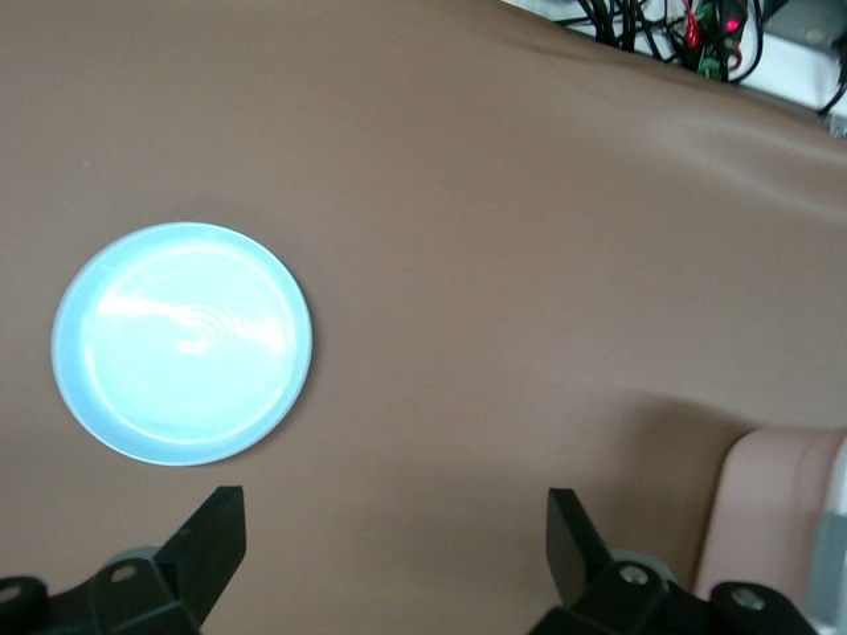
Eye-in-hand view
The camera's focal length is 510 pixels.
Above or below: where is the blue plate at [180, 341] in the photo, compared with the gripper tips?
Above
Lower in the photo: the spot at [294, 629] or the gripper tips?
The spot at [294, 629]
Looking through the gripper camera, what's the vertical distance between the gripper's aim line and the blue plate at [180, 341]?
Up: 26 mm
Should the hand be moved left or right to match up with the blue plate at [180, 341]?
Left
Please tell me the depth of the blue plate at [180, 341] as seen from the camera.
401 mm
